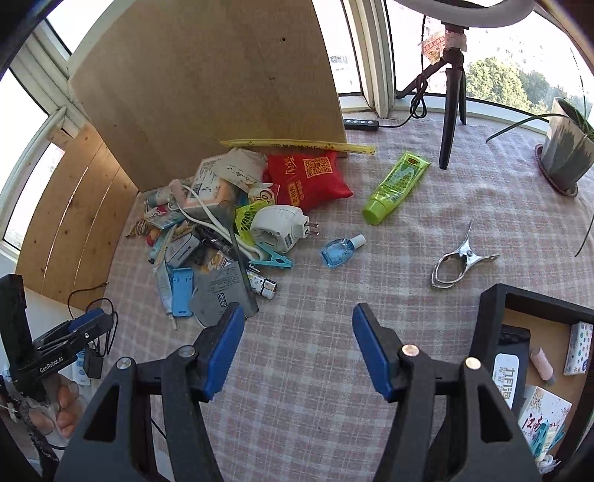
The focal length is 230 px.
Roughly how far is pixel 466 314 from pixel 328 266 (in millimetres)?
182

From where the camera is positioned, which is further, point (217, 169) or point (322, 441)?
point (217, 169)

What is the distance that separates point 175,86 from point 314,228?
333mm

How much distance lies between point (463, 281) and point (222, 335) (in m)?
0.267

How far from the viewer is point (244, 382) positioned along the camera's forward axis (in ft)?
0.821

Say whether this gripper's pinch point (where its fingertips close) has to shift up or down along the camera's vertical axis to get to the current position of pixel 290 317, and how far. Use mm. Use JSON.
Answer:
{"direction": "down", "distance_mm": 49}

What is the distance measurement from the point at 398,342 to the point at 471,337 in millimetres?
205

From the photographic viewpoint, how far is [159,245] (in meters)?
0.372

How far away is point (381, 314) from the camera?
24.0cm

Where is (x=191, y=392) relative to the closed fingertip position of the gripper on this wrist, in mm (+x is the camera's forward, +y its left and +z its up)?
(-74, 34, -9)

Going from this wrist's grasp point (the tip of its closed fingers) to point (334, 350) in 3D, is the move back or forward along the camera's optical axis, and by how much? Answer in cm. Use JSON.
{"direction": "forward", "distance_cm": 11.0}

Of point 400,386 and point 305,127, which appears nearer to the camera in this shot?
point 400,386

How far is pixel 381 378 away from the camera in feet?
0.226

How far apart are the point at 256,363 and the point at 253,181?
26.4 centimetres

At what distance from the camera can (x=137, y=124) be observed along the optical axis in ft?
1.084

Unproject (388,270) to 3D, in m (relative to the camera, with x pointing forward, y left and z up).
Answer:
(0.258, -0.108, -0.027)

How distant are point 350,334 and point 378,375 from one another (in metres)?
0.179

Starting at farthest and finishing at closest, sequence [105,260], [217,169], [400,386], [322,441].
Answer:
1. [105,260]
2. [217,169]
3. [322,441]
4. [400,386]

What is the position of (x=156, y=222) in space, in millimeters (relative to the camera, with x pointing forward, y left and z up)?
(366, 264, 46)

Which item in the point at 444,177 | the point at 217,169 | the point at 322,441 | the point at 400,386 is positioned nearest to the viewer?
the point at 400,386

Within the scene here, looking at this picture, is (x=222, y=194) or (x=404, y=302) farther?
(x=222, y=194)

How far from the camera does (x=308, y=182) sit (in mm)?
292

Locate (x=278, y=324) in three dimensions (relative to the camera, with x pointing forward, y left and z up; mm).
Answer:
(271, 23, -96)

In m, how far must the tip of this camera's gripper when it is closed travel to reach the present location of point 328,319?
0.140

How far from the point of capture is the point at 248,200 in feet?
1.146

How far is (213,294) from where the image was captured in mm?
288

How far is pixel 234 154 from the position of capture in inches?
13.58
